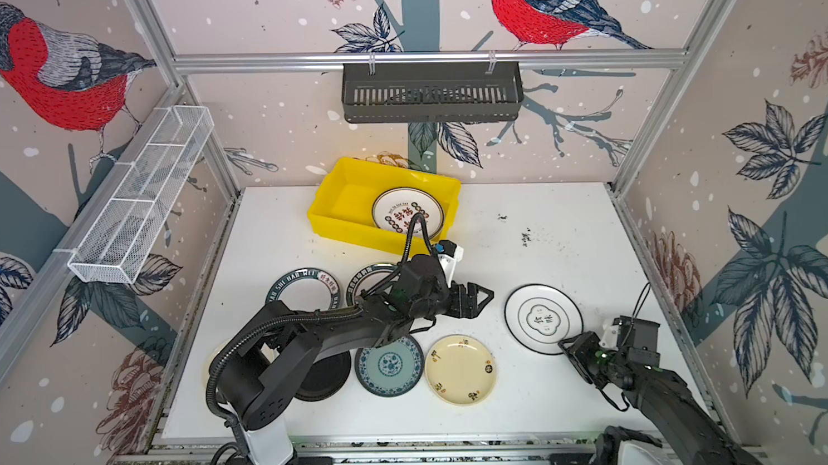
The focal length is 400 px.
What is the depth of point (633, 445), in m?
0.629
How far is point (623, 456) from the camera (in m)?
0.634
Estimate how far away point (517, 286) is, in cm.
100.7
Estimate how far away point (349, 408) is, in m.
0.846
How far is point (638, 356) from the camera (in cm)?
69.0
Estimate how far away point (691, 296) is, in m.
0.969
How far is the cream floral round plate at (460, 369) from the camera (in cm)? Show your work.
Endpoints: (435, 395), (486, 343)
True size ~ 15.8 cm
Size in pixels = sqrt((486 - 435)**2 + (395 - 343)**2) = 73 px
Distance = focal length * true size / size in pixels = 400 * 15.8 / 73 = 86.6 cm
